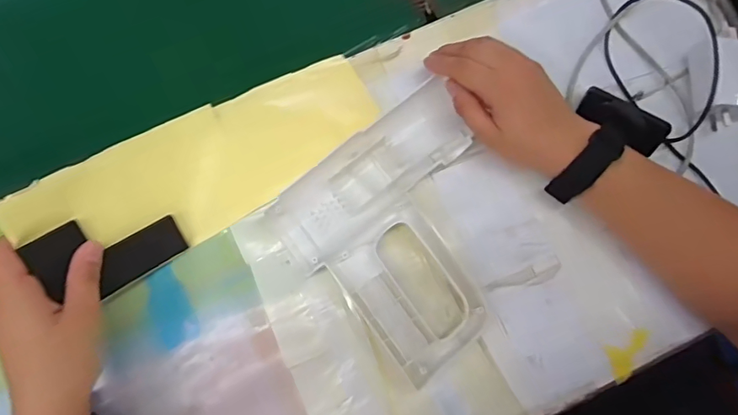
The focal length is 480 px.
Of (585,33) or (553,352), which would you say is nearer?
(553,352)

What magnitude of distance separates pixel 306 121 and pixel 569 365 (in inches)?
11.76

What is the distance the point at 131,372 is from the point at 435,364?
237 millimetres

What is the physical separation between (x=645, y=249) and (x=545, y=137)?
0.392 feet

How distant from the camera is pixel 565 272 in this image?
40.3 centimetres

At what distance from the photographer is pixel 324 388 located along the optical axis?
14.77 inches

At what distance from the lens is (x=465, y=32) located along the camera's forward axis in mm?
433

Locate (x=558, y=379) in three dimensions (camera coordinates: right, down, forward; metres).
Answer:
(0.151, 0.137, 0.386)

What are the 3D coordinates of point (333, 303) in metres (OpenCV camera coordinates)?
(-0.029, 0.077, 0.388)

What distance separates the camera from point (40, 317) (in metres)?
0.301

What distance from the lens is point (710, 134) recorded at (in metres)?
0.422

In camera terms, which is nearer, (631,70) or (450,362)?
(450,362)

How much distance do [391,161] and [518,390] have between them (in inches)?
8.32

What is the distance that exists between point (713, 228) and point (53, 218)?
463mm

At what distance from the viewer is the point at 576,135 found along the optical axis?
0.373 meters

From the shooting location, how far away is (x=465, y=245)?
40.4cm

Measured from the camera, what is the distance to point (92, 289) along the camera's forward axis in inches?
13.01

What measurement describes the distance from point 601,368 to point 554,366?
3.9 cm

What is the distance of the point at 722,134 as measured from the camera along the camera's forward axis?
0.417m

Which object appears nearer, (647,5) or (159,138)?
(159,138)

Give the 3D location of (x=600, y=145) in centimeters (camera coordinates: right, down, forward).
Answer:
(17.7, -4.7, 37.0)
